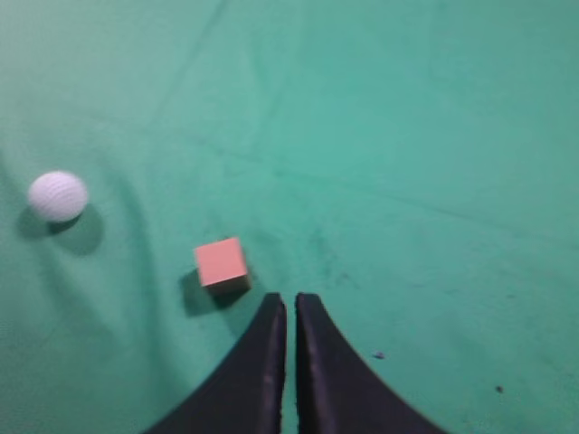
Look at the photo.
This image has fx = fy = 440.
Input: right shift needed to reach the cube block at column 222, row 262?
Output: nope
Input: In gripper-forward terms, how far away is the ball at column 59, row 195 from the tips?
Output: 8.3 inches
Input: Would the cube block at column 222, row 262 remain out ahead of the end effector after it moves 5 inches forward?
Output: yep
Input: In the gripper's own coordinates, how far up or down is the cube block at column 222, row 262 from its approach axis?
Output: down by 3.7 inches
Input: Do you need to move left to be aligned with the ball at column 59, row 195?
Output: yep
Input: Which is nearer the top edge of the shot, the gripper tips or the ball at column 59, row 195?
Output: the ball at column 59, row 195
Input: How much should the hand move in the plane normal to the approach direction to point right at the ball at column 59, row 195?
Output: left by 6.6 inches, down by 2.4 inches
